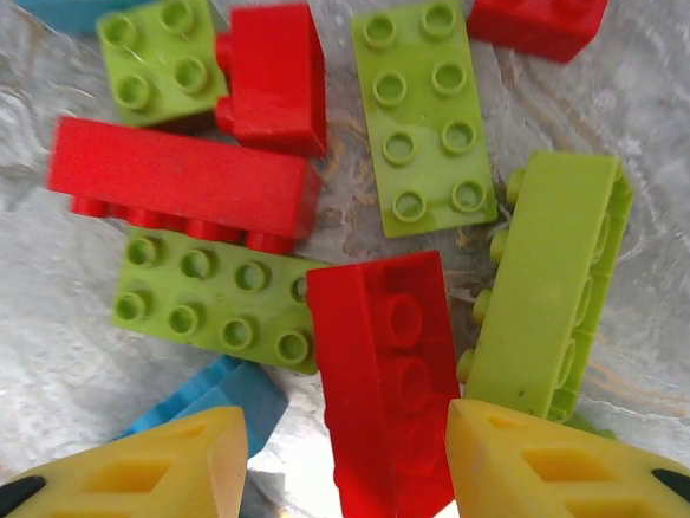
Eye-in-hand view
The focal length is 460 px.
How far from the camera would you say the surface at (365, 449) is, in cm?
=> Approximately 10.3 cm.
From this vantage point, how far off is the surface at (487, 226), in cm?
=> Approximately 13.6 cm.
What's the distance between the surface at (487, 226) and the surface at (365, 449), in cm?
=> Approximately 7.2 cm.
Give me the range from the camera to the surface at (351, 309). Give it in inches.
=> Approximately 4.0 in.
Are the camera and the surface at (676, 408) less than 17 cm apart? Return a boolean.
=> True
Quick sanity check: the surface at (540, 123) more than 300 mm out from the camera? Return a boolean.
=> False
